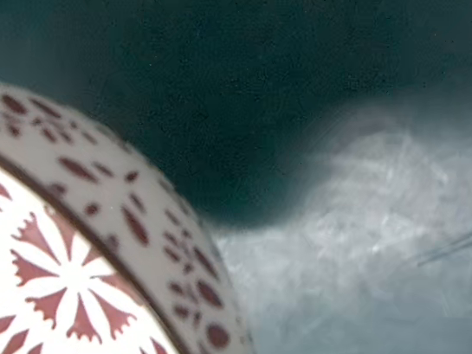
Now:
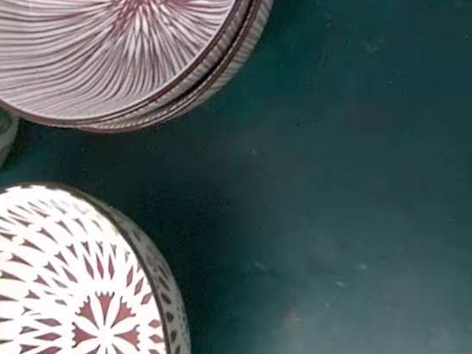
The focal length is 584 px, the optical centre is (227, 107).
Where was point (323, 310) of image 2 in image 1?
hidden
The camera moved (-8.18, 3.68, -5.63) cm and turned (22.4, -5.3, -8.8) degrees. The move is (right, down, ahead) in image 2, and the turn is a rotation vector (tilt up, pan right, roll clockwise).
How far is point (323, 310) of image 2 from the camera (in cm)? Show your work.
In image 1: hidden, so can't triangulate
Depth by eye ≈ 22.0 cm
